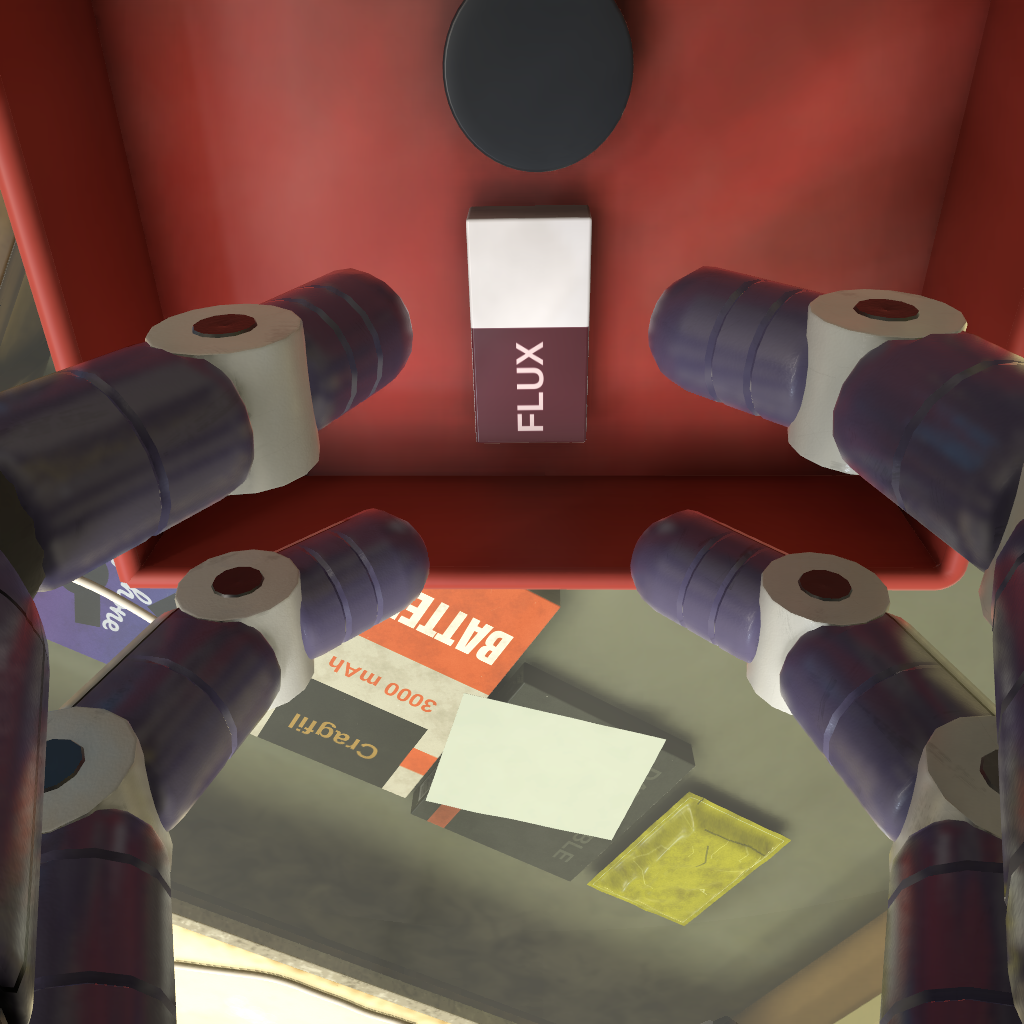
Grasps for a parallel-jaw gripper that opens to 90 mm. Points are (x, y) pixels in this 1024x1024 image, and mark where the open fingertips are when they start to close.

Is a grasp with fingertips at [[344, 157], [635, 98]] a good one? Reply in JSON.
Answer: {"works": false, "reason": "misses"}

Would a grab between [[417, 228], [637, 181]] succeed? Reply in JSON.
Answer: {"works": true}

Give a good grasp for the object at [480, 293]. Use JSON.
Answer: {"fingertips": [[438, 322], [621, 322]]}

